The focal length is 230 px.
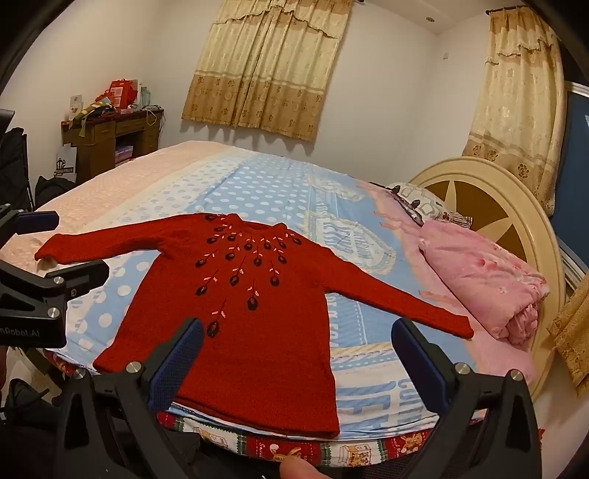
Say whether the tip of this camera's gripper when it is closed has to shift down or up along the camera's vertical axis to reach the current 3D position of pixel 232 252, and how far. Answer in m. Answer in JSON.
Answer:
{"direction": "up", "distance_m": 0.040}

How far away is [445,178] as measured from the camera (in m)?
1.30

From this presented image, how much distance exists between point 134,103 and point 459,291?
3130 mm

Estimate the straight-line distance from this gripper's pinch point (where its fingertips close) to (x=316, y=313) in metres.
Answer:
0.28

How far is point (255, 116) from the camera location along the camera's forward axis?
197.5cm

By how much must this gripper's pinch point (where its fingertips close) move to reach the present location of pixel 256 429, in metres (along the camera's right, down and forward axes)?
(-0.050, 0.175, 0.080)

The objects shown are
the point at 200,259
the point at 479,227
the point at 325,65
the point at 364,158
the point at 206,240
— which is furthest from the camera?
the point at 364,158

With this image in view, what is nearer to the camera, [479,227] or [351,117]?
[479,227]

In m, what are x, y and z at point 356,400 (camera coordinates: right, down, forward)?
(0.085, 0.209, 0.267)

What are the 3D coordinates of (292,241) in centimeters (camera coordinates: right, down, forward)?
(-1.1, -3.4, 60.4)

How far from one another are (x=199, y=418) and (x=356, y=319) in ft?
1.05

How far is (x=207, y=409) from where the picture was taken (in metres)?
0.22

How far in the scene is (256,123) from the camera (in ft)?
6.61

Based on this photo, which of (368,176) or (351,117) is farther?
(368,176)

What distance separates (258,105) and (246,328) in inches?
89.54

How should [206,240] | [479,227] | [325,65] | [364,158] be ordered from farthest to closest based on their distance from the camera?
1. [364,158]
2. [325,65]
3. [479,227]
4. [206,240]

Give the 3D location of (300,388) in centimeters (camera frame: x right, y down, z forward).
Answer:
(0.5, 18.6, 27.4)

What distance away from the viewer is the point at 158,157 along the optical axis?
3.100ft

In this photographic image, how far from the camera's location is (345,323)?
39.4 cm

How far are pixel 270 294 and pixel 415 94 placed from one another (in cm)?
266.1

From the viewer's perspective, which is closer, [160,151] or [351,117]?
[160,151]

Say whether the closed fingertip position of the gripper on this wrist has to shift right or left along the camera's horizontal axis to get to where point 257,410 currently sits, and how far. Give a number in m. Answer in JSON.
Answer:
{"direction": "left", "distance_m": 0.050}

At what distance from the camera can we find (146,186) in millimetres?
663

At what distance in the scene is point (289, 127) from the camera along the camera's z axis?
2.06 m

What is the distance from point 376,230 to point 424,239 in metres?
0.20

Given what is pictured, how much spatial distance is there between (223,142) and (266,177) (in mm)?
1613

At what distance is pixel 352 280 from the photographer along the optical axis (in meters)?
0.51
